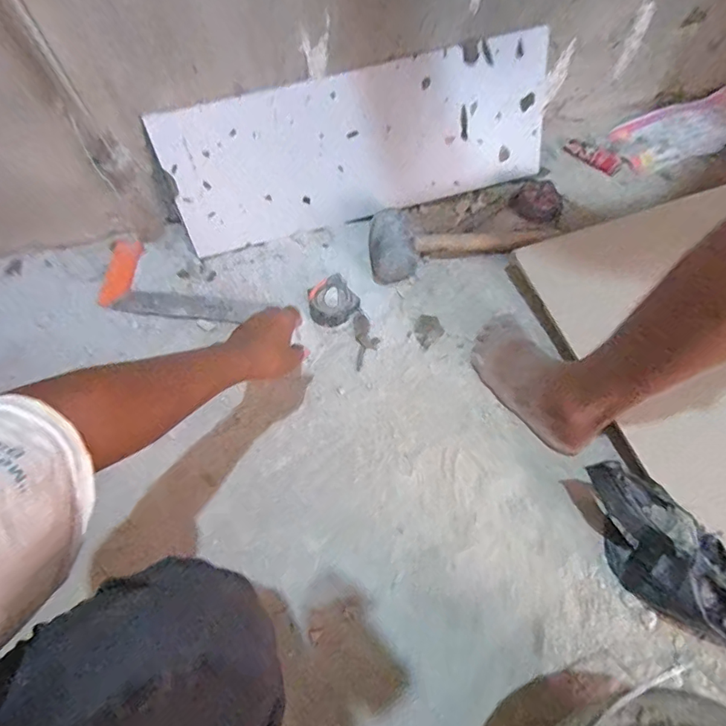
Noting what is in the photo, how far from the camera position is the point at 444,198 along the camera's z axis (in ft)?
2.777

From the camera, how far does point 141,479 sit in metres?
0.633

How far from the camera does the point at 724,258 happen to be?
1.287 ft

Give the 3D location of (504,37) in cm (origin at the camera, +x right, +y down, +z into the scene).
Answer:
(20.5, -47.1, 72.4)

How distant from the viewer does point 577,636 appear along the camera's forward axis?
53.2cm

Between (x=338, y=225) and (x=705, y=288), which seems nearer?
(x=705, y=288)

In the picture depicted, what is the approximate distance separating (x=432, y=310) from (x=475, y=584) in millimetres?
398

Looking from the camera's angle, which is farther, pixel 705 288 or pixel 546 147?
pixel 546 147

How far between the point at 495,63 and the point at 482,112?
66 mm

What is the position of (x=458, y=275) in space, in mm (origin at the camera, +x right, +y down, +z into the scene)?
(152, -139, 781)

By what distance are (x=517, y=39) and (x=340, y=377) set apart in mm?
558

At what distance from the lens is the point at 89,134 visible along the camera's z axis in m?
0.683

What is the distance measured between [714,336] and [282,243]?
61.4 centimetres

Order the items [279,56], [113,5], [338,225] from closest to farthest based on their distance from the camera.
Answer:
[113,5]
[279,56]
[338,225]

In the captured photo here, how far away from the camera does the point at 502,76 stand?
2.473ft

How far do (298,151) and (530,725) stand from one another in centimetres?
80.1

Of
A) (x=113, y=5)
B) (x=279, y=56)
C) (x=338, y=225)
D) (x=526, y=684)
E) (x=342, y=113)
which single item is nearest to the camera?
(x=526, y=684)

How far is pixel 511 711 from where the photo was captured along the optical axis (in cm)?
50.1

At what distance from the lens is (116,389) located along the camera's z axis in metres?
0.368

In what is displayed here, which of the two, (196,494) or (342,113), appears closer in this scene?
(196,494)

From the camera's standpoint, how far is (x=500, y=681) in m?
0.514

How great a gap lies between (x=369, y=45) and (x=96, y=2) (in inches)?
13.23

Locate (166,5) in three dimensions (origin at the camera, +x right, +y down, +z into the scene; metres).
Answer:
(-0.238, -0.432, 0.601)
